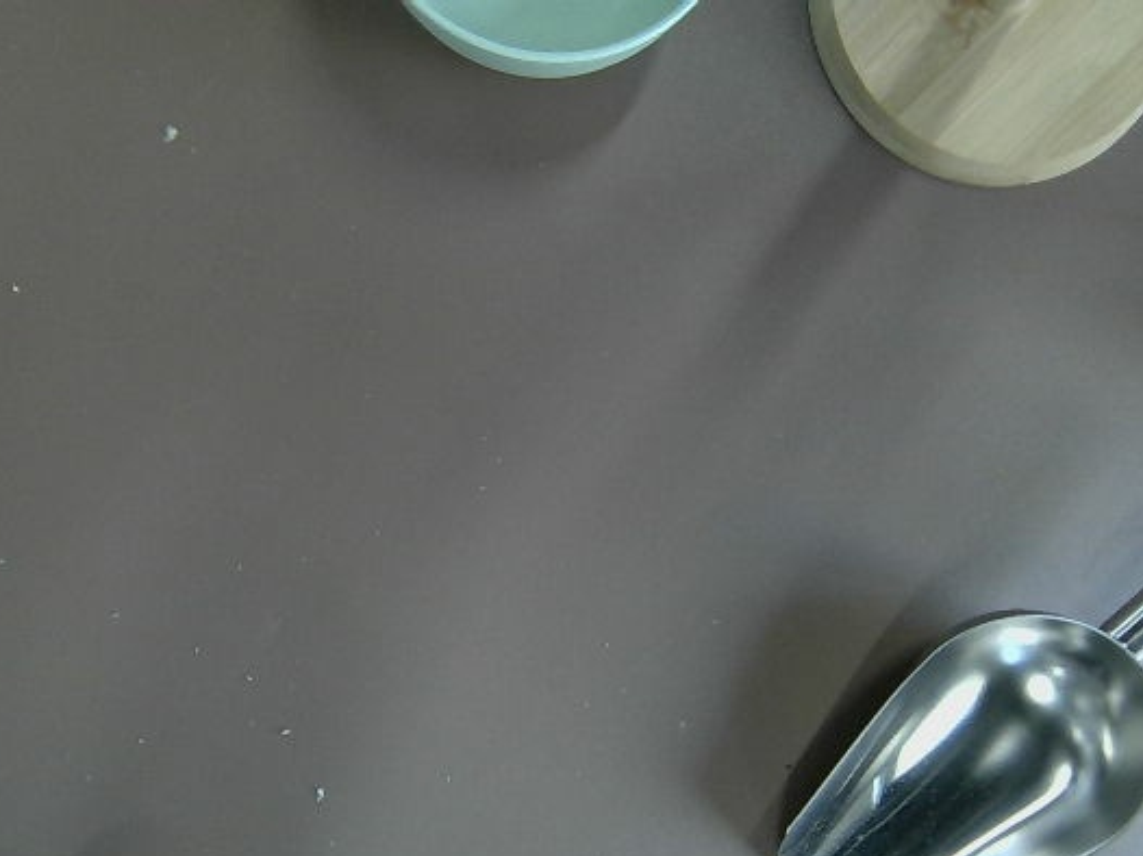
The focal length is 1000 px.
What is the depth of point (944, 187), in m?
0.397
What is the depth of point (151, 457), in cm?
37.9
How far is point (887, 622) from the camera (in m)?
0.397
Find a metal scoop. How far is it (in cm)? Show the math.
Pixel: (978, 772)
Endpoints: (942, 643), (1123, 824)
Apparent span = sqrt((1123 - 942)^2 + (824 - 643)^2) = 256 px
Actual span: about 9.5 cm
Distance from the camera = focal length * actual span / apparent span = 1000 * 9.5 / 256 = 37.1 cm
